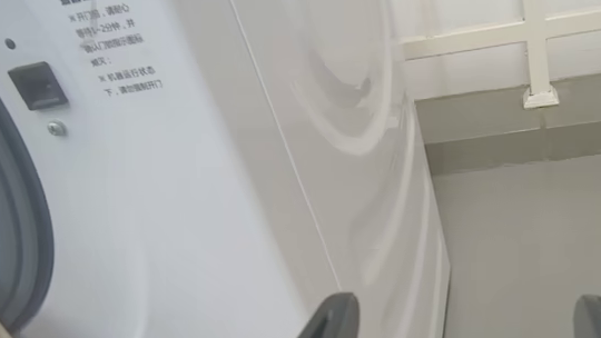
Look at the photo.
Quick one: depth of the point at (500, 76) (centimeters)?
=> 121 cm
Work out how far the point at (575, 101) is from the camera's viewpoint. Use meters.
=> 1.10 m
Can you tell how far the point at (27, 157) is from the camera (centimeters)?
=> 36 cm
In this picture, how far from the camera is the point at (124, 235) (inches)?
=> 14 in
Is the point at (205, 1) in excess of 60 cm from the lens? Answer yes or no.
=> no
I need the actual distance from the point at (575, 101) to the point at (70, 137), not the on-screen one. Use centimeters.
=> 104 cm
